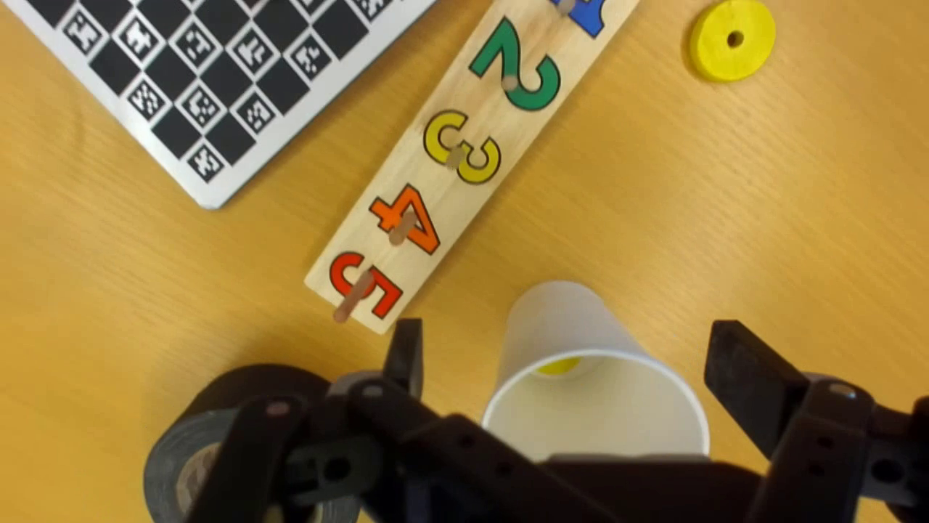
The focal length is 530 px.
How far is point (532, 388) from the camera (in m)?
0.30
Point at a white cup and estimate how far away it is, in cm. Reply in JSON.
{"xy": [559, 319], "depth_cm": 23.2}
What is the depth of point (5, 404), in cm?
34.3
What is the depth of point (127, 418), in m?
0.34
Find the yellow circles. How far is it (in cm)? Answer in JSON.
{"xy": [735, 57], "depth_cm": 25.2}
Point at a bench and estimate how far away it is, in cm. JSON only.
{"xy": [652, 217], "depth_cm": 28.8}
